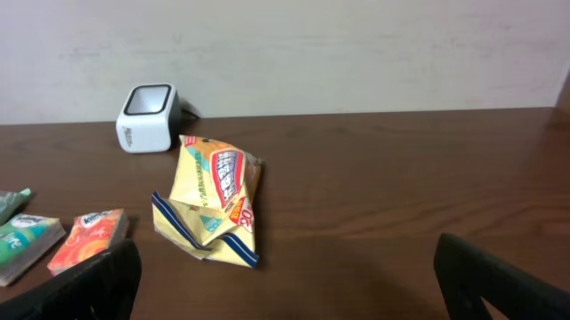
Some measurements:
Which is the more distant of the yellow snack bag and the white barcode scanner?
the white barcode scanner

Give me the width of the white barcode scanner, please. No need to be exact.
102 mm

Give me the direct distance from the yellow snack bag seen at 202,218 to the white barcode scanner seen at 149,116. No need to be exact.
271 mm

